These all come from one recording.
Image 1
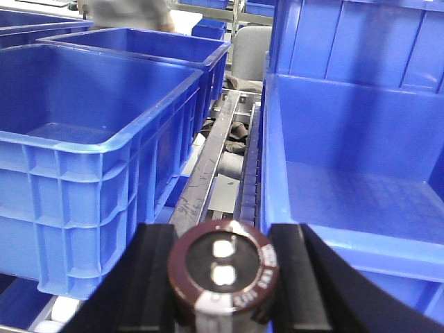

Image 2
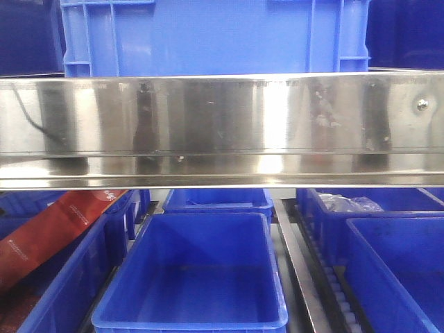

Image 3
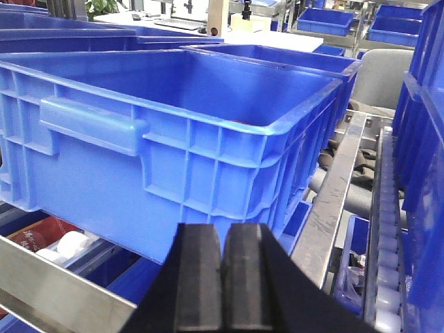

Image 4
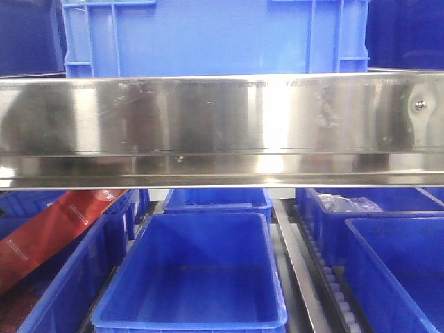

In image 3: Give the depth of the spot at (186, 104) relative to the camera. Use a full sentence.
The camera is separated from the spot at (186, 104) by 73.3 cm.
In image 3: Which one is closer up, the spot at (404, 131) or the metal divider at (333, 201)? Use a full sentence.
Weighing the spot at (404, 131) against the metal divider at (333, 201) for camera distance, the nearer is the metal divider at (333, 201).
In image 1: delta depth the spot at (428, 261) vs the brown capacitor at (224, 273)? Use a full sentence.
The front-to-back separation from the brown capacitor at (224, 273) back to the spot at (428, 261) is 11.7 cm.
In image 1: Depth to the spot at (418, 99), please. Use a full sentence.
The camera is separated from the spot at (418, 99) by 58.8 cm.
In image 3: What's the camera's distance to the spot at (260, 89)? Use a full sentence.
The camera sees the spot at (260, 89) at a depth of 66.7 cm.
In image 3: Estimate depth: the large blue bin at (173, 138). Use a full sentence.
From where the picture was taken, the large blue bin at (173, 138) is about 27.6 cm away.
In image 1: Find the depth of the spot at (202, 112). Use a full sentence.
The distance between the camera and the spot at (202, 112) comes out to 76.0 cm.
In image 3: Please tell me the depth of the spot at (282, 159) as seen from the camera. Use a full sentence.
The distance between the camera and the spot at (282, 159) comes out to 31.1 cm.
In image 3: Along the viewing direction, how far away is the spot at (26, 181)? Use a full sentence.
The distance from the camera to the spot at (26, 181) is 37.5 cm.
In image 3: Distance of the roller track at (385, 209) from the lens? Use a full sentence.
Measured from the camera, the roller track at (385, 209) is 55.8 cm away.
